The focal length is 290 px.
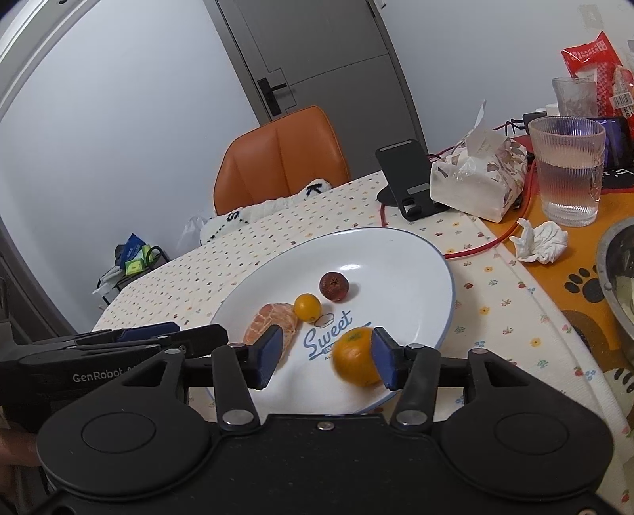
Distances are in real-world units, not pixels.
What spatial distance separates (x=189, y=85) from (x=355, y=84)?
96.4 cm

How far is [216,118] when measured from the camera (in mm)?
1491

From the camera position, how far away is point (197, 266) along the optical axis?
1.621ft

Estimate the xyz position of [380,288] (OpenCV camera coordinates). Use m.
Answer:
(0.046, 0.022, 0.249)

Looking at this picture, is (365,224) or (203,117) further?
(203,117)

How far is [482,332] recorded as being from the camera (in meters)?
0.179

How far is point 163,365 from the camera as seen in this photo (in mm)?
79

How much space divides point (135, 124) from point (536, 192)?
1.991m

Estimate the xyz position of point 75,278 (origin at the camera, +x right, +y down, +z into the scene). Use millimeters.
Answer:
(-2194, 137, 1892)

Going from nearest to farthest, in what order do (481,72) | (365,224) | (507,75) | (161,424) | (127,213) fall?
(161,424)
(365,224)
(507,75)
(481,72)
(127,213)

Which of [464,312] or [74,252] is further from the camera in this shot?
[74,252]

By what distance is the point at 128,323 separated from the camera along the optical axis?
1.386 ft

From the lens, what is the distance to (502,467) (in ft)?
0.120

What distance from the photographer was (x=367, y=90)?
147.3 centimetres

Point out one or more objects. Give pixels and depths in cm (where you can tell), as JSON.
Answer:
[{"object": "tissue pack", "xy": [480, 178], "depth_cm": 26.1}, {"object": "mandarin", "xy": [355, 357], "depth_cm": 16.8}, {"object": "dark red fruit", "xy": [334, 286], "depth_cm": 25.5}, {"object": "peeled orange segment", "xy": [274, 321]}, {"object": "red cable", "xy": [481, 249]}, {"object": "small yellow kumquat", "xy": [307, 307], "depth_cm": 24.5}]

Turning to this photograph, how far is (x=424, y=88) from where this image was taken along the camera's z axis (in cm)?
127.2

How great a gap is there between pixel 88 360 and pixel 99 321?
550 mm

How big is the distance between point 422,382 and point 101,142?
219.7 centimetres
